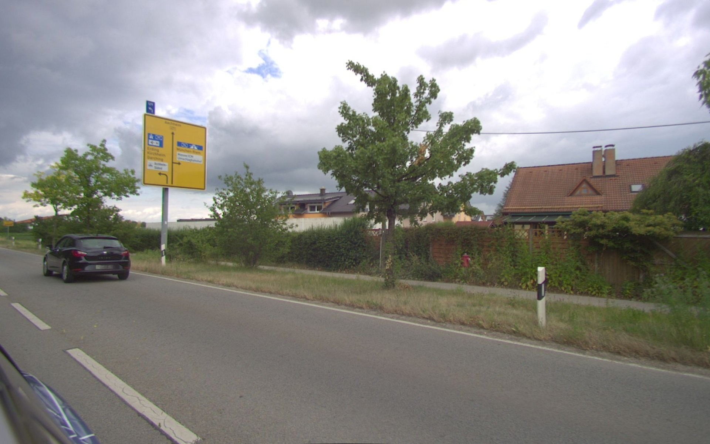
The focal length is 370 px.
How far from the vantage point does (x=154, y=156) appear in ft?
62.3

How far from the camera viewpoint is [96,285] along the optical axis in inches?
403

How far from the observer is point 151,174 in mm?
18883

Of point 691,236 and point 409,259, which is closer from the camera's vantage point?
point 691,236

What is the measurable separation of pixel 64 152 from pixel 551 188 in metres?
36.4

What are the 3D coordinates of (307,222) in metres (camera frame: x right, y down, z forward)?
(-2.25, 0.07, 19.92)

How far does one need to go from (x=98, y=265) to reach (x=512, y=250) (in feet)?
42.2

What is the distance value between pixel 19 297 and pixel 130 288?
2222 millimetres

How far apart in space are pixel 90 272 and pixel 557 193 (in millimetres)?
30960

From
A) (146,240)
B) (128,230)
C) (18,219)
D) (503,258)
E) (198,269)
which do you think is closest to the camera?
(503,258)

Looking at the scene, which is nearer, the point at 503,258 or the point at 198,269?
the point at 503,258

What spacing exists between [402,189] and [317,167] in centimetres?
222

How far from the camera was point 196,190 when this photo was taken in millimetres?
20782

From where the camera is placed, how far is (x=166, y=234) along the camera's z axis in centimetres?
2908

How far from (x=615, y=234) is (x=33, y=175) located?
37919 mm

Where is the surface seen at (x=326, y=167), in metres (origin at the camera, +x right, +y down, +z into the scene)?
(-0.56, -1.27, 9.02)

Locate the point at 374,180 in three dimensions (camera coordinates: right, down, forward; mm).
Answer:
(576, -902, 8391)

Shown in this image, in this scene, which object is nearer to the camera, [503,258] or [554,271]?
[554,271]

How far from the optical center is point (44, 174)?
29606 millimetres

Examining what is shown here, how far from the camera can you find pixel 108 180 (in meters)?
23.6

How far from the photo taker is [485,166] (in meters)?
8.99

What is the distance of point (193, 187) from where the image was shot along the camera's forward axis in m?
20.6

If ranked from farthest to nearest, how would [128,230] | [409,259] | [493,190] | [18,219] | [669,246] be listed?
[18,219] → [128,230] → [409,259] → [669,246] → [493,190]
